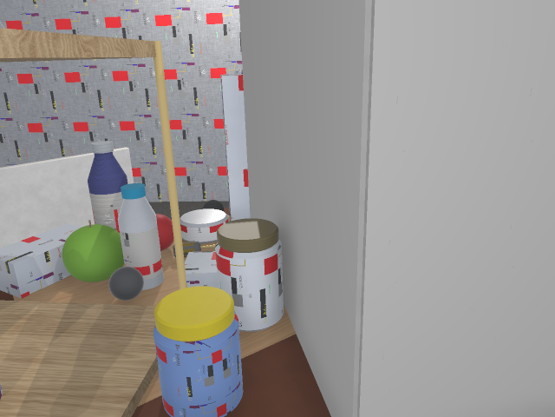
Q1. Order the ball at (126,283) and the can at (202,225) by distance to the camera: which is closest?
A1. ball

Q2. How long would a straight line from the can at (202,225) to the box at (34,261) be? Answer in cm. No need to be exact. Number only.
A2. 25

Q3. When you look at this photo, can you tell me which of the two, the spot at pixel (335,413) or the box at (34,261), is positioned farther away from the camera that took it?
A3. box at (34,261)

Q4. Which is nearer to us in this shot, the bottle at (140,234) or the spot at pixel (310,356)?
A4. spot at pixel (310,356)

